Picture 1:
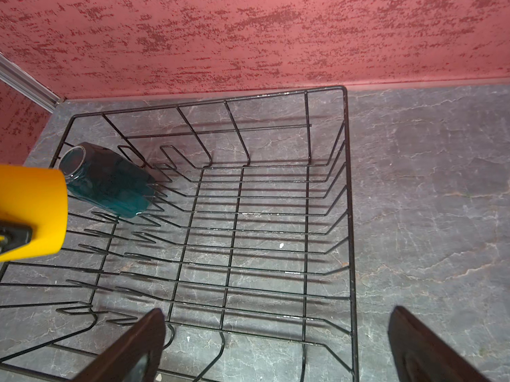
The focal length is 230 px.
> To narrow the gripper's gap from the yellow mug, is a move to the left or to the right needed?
left
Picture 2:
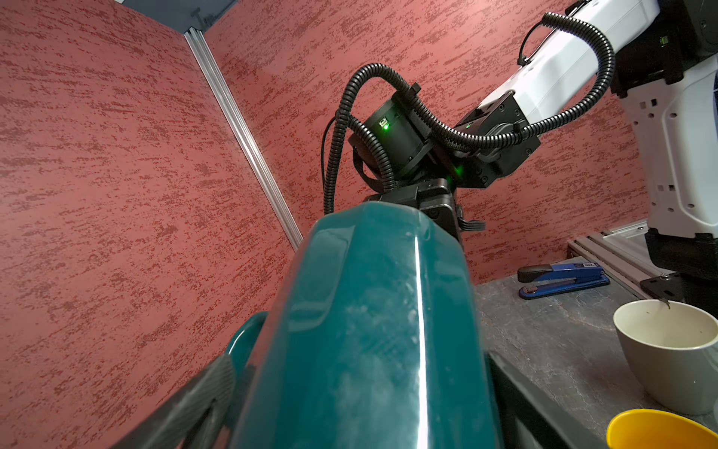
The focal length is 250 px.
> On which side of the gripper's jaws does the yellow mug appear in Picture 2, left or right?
right
